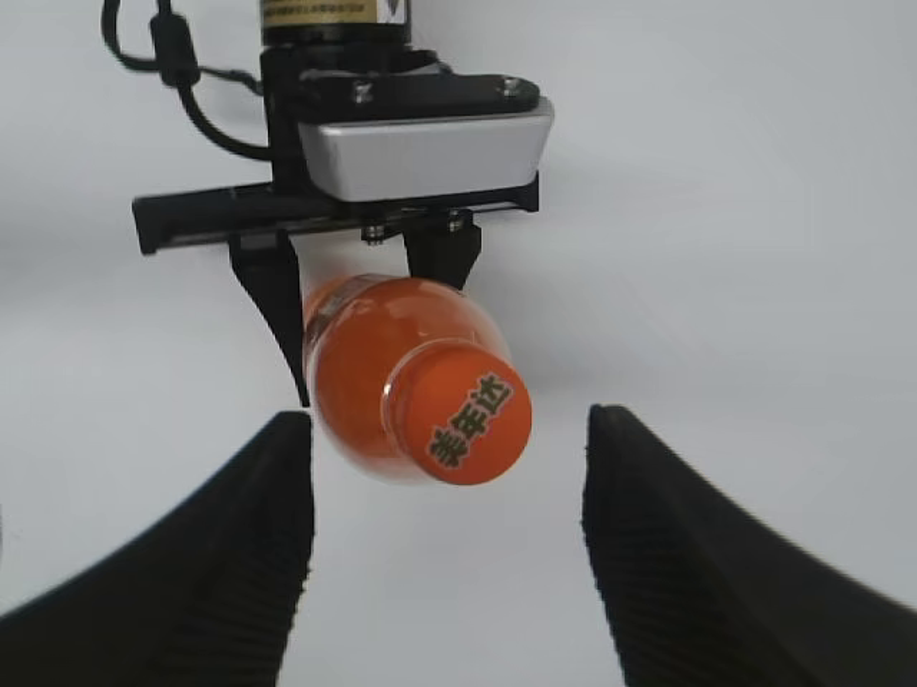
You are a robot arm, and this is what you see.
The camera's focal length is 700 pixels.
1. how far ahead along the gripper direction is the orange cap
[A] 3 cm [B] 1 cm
A
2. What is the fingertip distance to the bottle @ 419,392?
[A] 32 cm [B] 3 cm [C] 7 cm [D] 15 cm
B
